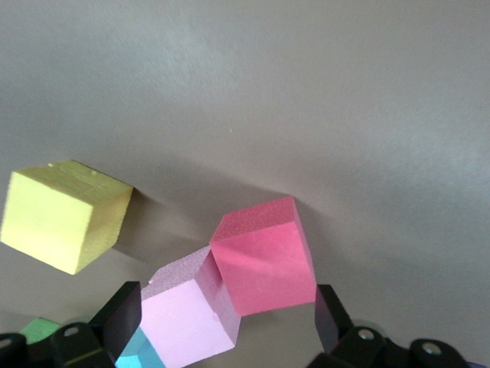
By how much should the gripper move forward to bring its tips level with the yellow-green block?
0.046 metres forward.
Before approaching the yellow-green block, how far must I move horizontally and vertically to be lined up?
0.120 metres to the left and 0.038 metres up in the end effector's frame.
